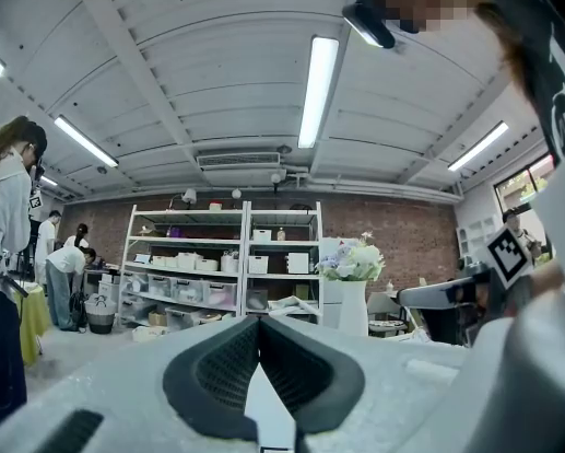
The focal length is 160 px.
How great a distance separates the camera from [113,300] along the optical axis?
5.894 feet

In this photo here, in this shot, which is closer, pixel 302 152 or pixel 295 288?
pixel 295 288

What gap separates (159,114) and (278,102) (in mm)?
1441

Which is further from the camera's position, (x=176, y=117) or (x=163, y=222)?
(x=163, y=222)

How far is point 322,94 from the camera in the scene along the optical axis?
1.288 meters

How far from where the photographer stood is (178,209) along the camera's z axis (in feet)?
9.561

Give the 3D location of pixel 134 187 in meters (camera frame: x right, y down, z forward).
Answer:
(-3.481, -0.988, 2.985)

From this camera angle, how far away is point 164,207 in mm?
2966

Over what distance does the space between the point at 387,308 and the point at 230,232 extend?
8.998ft

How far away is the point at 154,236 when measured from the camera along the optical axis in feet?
7.308

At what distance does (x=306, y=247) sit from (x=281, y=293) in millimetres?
882

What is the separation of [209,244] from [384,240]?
3151 mm

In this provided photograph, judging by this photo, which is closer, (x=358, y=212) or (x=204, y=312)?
(x=204, y=312)

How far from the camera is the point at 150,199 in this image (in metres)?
2.994

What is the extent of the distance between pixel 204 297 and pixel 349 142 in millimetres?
3017

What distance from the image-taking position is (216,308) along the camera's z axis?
71.07 inches

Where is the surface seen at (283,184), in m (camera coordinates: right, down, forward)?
(0.028, -0.788, 3.049)

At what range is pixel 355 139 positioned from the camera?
232.9 cm

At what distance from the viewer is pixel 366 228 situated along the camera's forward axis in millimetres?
3053

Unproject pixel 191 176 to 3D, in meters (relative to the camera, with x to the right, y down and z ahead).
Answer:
(-1.894, -1.083, 3.103)

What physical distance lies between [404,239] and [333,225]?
5.130 ft
